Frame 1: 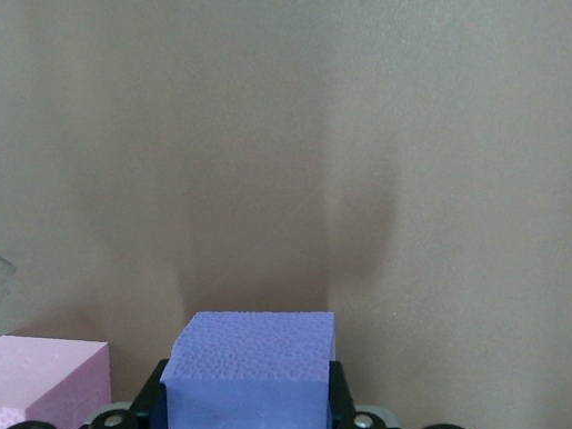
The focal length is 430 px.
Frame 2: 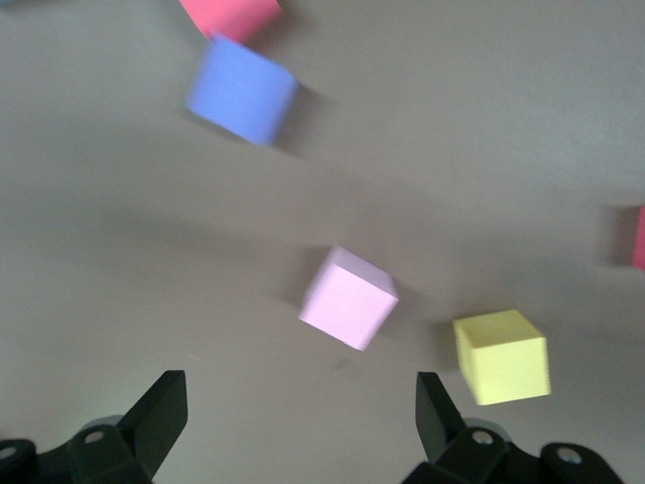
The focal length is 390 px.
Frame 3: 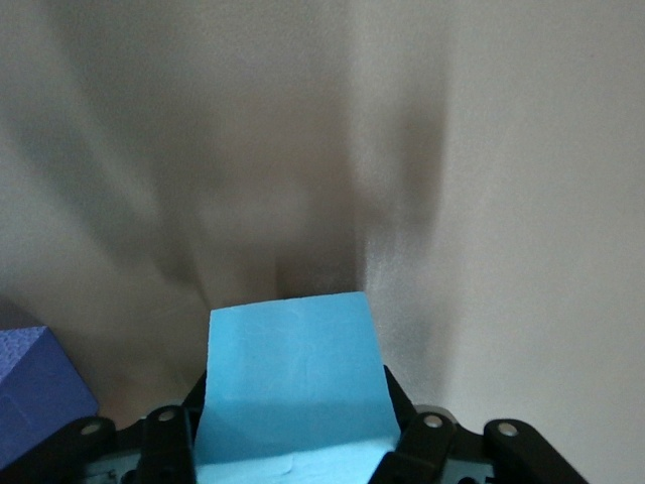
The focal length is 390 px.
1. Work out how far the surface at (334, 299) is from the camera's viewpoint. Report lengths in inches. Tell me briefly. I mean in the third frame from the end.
7.9 inches or so.
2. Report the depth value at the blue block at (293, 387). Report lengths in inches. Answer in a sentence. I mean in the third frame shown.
I'd estimate 4.8 inches.
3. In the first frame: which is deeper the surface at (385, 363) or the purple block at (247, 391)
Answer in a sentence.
The surface at (385, 363) is the farther one.
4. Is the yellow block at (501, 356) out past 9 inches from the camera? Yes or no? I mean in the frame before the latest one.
Yes.
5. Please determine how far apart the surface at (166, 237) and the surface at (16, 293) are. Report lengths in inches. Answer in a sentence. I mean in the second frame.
That's roughly 7.4 inches.
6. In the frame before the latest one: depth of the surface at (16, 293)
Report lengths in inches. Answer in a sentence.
I'd say 16.7 inches.
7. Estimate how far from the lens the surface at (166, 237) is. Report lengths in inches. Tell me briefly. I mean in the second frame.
Close to 15.6 inches.
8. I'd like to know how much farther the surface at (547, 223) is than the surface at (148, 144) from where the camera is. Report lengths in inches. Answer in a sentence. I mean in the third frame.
Depth difference is 0.9 inches.
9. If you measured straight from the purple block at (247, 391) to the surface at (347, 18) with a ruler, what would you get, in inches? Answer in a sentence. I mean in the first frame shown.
I get 6.0 inches.
